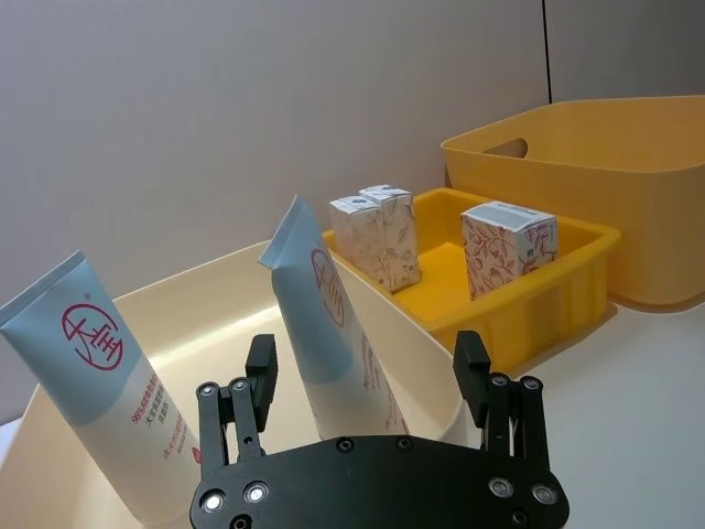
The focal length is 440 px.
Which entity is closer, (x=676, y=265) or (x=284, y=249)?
(x=284, y=249)

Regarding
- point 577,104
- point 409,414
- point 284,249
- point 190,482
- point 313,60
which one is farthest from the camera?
point 577,104

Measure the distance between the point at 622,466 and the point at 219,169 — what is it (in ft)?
1.337

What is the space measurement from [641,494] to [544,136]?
469mm

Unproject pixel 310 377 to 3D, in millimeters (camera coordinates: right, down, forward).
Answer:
(-18, 47, 184)

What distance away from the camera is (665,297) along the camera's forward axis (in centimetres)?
32.6

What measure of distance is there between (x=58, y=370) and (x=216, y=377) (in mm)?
219

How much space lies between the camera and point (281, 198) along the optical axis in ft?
1.558

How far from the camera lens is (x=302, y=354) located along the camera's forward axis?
0.582 ft

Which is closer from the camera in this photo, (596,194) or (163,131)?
(596,194)

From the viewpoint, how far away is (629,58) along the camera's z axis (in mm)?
597

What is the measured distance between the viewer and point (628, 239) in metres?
0.318

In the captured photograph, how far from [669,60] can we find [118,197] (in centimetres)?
75.4

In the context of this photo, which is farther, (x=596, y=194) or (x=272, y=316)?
(x=272, y=316)

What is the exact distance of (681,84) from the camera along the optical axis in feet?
2.125

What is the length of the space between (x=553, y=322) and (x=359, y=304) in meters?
0.146

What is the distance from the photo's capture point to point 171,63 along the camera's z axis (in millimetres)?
396

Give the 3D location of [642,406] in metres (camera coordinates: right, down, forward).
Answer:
(0.180, 0.086, 0.265)

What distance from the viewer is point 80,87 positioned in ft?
1.233

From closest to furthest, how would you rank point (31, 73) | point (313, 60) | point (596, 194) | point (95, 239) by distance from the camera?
point (596, 194) < point (31, 73) < point (95, 239) < point (313, 60)

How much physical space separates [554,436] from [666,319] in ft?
0.483

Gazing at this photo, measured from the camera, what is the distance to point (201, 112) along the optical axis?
0.419m

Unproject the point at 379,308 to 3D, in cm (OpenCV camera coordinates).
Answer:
(2.0, 3.0, 31.2)
